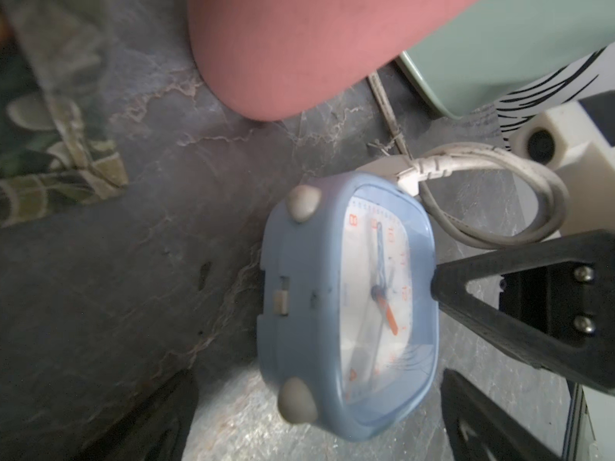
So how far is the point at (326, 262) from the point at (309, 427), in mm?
Around 92 millimeters.
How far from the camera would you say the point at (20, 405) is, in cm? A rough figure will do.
The point at (20, 405) sits about 8 centimeters away.
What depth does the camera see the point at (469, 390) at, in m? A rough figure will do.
That's 0.08 meters.
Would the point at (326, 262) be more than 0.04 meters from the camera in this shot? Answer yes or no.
Yes
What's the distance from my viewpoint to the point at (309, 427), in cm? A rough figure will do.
The depth is 12 centimeters.
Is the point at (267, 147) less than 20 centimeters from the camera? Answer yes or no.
Yes
